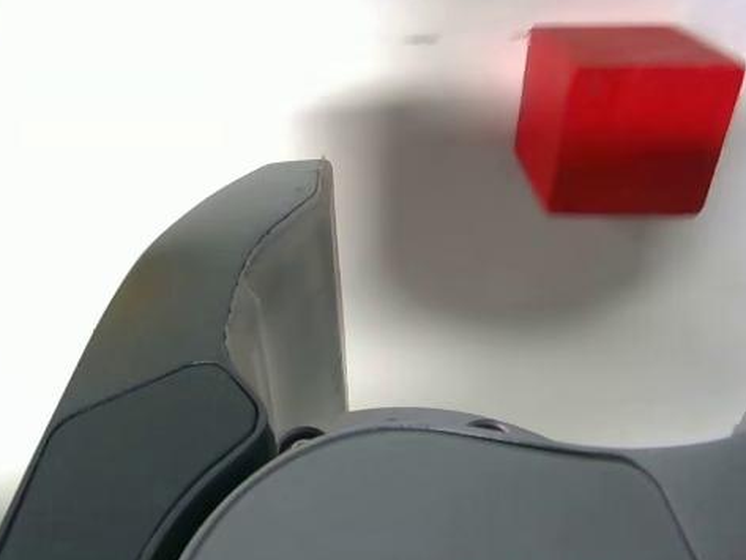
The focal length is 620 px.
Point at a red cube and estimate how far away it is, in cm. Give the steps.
Position in the image: (625, 117)
Edges: (518, 117), (729, 122)
Size in pixels = √((729 - 518)² + (122 - 117)²) = 211 px
True size ≈ 5.3 cm
Depth = focal length · true size / size in pixels = 620 · 5.3 / 211 = 15.6 cm
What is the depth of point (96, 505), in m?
0.061
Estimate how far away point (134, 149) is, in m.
0.201
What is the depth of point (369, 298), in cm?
22.6
